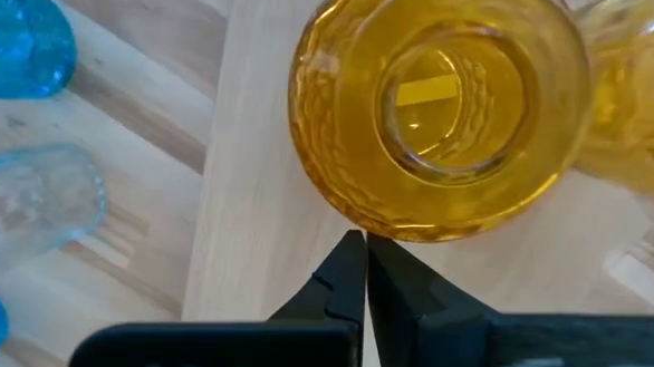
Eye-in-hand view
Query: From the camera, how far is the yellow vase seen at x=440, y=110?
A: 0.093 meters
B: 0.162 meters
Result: A
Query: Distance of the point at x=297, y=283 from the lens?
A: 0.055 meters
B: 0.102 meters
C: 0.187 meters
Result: C
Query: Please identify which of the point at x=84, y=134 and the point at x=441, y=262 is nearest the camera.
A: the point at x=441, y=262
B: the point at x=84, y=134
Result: A
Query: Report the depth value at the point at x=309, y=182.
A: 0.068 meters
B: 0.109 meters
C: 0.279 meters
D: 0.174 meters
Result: D
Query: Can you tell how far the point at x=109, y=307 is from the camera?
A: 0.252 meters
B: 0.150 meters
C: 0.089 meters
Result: A
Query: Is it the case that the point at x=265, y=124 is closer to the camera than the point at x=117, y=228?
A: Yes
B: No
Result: A
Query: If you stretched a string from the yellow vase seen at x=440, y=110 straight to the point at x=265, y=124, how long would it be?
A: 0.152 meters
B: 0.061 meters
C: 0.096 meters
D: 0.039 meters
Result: C
